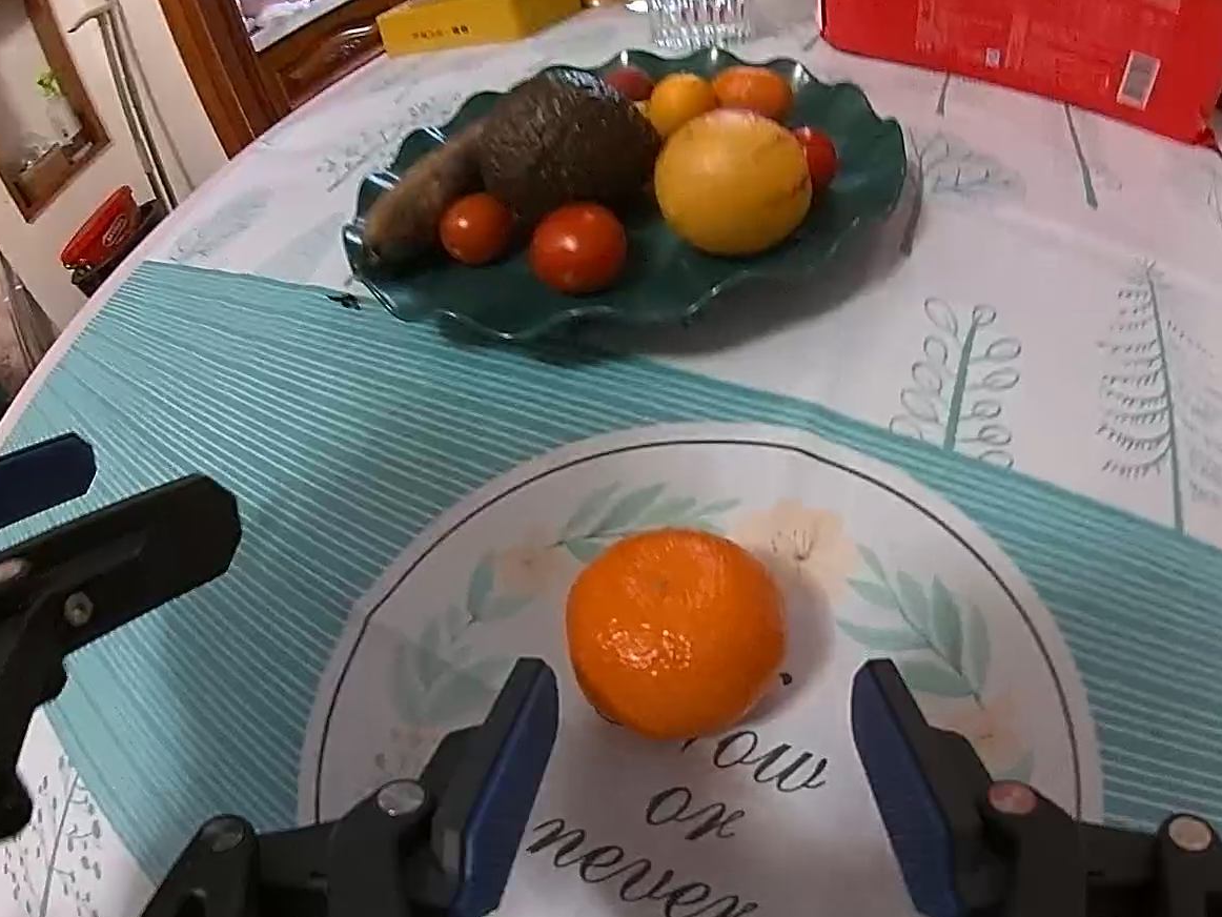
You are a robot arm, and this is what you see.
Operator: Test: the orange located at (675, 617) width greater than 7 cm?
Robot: no
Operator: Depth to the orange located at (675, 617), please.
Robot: 12.2 cm
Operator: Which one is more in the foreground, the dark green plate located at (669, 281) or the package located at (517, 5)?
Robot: the dark green plate
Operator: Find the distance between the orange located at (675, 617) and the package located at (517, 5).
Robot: 54.2 cm
